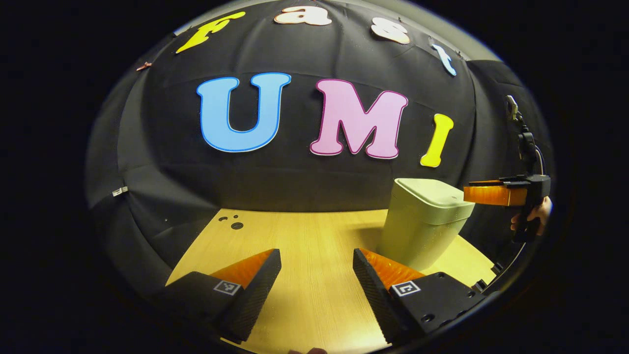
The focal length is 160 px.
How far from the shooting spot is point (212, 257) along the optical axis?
1.228 feet

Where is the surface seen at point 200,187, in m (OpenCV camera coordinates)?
(-0.481, 0.030, 0.526)

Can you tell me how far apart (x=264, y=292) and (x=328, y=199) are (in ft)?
1.872

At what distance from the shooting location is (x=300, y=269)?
0.393 meters

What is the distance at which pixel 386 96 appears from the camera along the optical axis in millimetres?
431

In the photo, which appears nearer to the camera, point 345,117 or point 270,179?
point 345,117

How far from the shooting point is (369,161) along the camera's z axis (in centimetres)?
56.4

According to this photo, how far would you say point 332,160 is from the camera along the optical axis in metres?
0.545

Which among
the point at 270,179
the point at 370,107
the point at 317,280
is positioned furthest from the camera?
the point at 270,179

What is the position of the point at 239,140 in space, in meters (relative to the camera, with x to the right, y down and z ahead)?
(-0.241, -0.143, 0.437)

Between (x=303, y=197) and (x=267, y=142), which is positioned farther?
(x=303, y=197)

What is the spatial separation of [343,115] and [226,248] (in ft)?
2.096

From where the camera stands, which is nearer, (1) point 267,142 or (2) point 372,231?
(1) point 267,142

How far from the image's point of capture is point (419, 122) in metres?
0.474

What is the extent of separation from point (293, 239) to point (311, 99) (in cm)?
53.7

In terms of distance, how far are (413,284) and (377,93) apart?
22.25 inches

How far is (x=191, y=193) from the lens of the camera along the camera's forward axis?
0.527 meters

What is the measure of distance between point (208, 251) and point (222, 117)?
0.507m

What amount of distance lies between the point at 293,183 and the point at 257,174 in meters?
0.139

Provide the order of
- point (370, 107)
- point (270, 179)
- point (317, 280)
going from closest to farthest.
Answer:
point (317, 280) → point (370, 107) → point (270, 179)

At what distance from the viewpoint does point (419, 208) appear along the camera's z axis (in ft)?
0.934

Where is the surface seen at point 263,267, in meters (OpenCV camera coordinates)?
(-0.042, 0.080, 0.105)

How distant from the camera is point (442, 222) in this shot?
0.245 meters
